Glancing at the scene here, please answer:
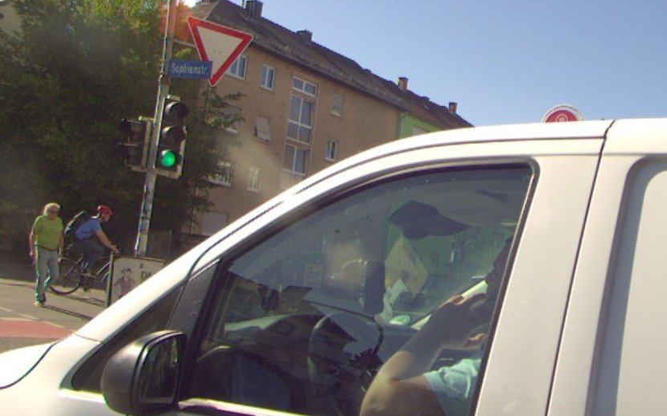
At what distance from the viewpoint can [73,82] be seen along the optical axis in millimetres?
28342

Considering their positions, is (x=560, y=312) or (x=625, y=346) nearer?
(x=560, y=312)

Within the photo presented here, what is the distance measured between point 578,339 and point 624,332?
3.9 inches

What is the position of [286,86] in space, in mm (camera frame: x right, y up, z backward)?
(-2397, 6530, -46348)

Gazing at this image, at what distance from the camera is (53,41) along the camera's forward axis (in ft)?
93.0

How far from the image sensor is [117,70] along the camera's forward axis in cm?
3096

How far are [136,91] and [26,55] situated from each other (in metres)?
4.82

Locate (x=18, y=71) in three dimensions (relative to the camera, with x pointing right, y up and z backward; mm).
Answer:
(-10453, 4352, -29241)

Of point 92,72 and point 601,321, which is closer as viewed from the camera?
point 601,321

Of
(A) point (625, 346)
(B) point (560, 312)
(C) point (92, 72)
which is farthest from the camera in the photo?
(C) point (92, 72)

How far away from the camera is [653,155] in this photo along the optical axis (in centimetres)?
125

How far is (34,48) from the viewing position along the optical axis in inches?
1118

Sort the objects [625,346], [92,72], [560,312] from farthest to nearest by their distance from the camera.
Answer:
[92,72] > [625,346] > [560,312]

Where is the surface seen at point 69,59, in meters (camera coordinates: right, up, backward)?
(-8.46, 4.61, -28.11)

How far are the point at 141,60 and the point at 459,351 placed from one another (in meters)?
28.7

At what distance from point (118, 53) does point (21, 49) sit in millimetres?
3031

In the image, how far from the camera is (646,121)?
127 centimetres

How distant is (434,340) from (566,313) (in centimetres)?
169

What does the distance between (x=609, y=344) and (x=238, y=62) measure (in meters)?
9.26

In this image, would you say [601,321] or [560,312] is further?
[601,321]

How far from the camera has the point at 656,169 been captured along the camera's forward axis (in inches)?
47.6

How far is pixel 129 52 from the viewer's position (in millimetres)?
28370

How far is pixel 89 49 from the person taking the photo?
28.6 metres
